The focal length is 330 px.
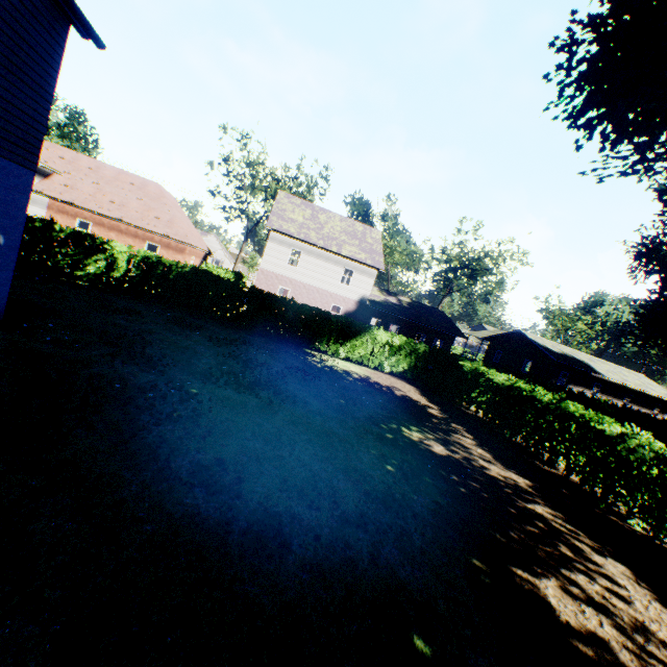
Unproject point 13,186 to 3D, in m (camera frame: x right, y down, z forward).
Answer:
(-6.76, -3.11, 7.03)

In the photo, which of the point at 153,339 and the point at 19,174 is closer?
the point at 19,174

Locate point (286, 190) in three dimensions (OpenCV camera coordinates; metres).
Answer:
(-6.00, -18.13, 42.19)

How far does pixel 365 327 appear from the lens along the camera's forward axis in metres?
17.7

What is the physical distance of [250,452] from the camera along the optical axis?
5.79 m

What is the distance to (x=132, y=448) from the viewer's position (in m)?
4.83

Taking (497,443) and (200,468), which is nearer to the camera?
(200,468)

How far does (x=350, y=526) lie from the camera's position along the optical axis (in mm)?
4738

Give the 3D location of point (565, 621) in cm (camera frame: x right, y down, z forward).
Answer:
(300, 373, 431)

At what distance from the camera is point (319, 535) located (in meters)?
4.37

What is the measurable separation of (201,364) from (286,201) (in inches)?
1029

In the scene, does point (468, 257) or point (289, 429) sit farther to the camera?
point (468, 257)

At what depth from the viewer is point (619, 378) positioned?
126 feet

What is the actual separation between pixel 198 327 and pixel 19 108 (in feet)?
27.9

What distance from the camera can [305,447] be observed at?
6660 mm

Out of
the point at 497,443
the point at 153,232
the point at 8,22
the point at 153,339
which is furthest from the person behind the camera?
the point at 153,232

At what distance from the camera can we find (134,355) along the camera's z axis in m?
8.36

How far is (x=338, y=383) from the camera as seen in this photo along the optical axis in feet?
41.9

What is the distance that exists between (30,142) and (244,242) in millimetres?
39575

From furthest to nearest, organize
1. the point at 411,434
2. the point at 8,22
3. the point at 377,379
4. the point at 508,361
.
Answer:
the point at 508,361, the point at 377,379, the point at 411,434, the point at 8,22

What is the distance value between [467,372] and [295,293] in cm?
1768

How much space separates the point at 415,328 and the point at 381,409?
22.5 metres

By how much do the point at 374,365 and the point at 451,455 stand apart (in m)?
9.26
